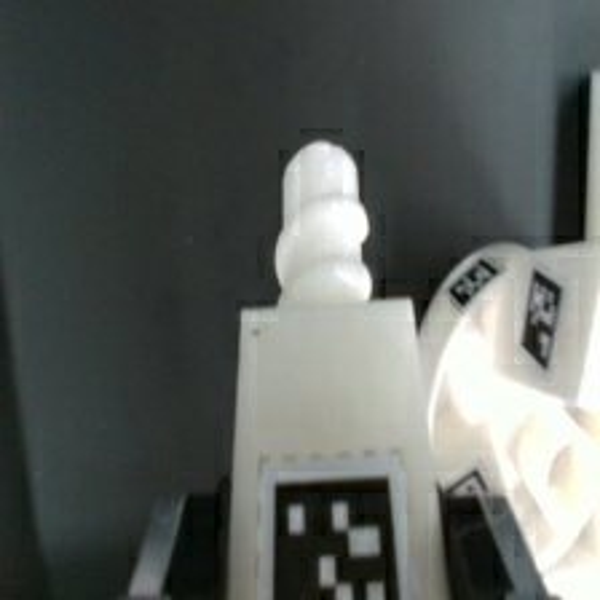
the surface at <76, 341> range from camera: 230 mm.
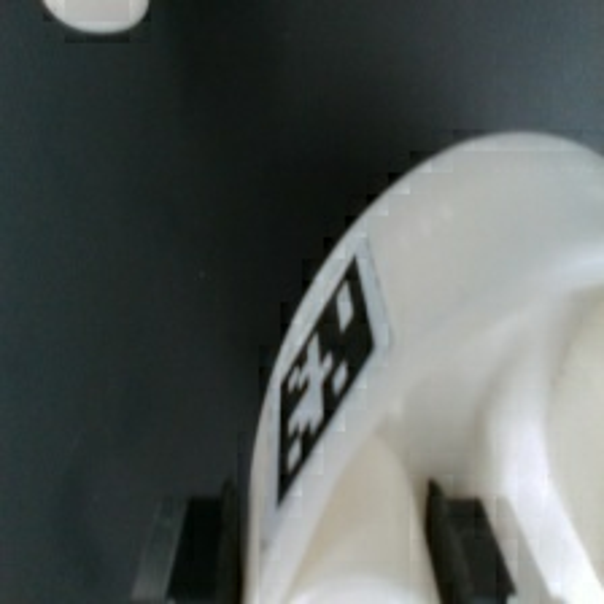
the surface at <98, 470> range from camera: 130 mm.
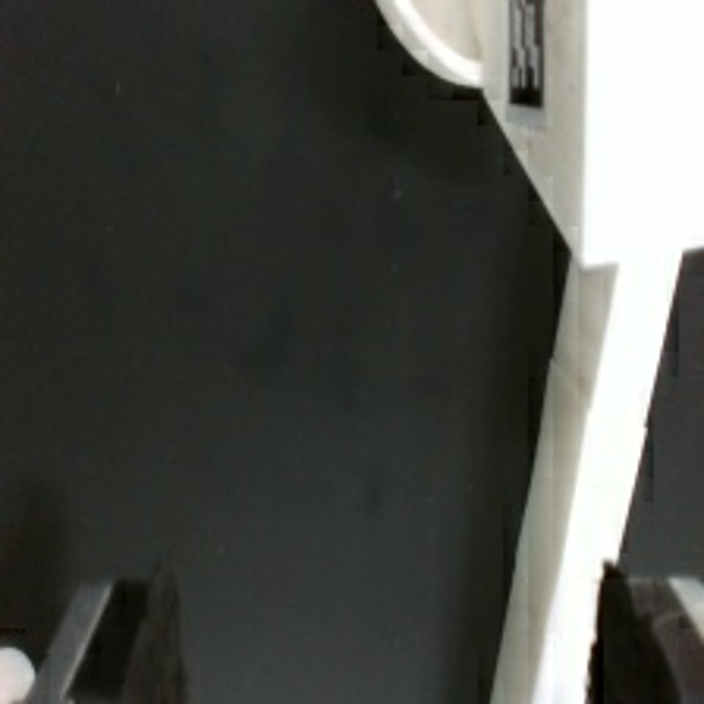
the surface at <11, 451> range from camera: 188 mm.
